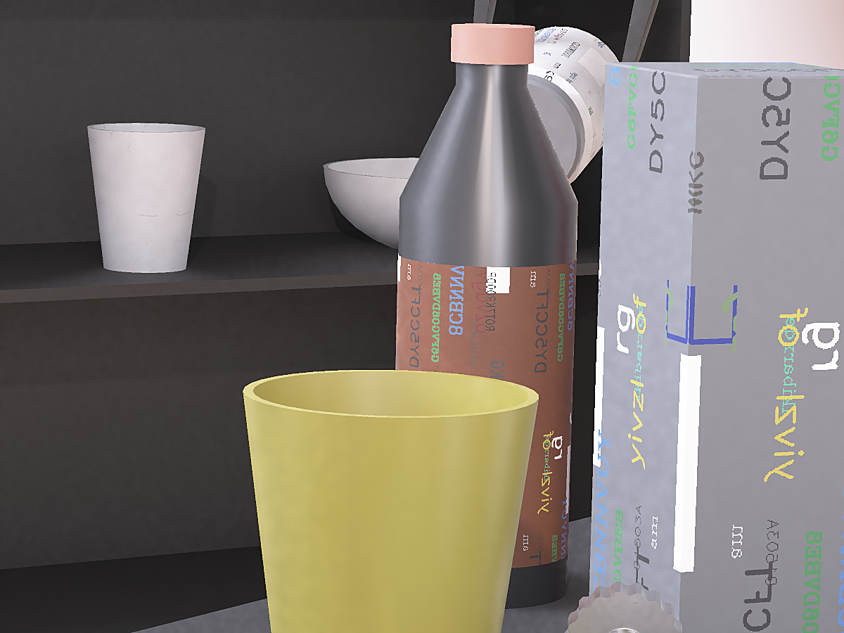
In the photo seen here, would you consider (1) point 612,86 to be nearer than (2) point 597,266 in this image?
Yes

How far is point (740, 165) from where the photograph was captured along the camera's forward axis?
1055 millimetres

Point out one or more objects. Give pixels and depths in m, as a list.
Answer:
- bottle (498,274): 1.148 m

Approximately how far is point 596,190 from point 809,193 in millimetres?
1063

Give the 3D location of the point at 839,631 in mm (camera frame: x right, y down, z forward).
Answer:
(141, 106, 1092)

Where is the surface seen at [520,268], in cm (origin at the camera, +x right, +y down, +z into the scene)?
(3.5, -1.7, 114.9)

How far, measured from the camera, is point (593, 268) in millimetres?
2024

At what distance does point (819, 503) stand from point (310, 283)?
2.863 feet

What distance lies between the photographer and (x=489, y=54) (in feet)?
3.787

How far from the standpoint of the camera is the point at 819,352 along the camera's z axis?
3.527 ft

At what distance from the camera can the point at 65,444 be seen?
2088 mm

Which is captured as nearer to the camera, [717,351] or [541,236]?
[717,351]

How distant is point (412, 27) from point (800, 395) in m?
1.127

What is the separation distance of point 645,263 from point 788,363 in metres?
0.059

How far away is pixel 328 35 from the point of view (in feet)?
7.027

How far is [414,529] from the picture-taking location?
0.959 metres

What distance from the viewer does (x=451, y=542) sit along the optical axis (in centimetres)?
96.5

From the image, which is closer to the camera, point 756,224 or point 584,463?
point 756,224
